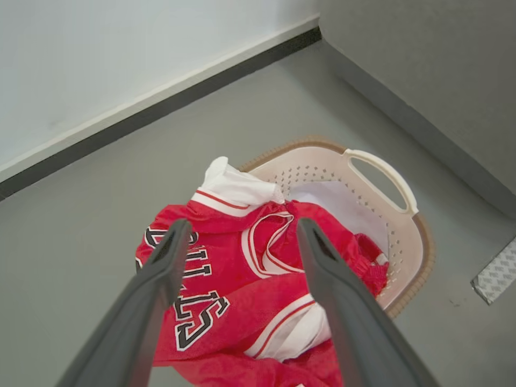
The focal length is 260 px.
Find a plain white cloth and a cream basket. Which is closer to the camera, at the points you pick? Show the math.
Plain white cloth: at (339, 204), depth ≈ 41.0 cm
Cream basket: at (399, 237), depth ≈ 33.4 cm
Comparison: 33.4 < 41.0
Answer: cream basket
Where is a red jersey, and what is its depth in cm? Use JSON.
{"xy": [227, 269], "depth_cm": 33.3}
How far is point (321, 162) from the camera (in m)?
0.386
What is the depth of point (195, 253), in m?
0.313
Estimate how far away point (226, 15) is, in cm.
51.6
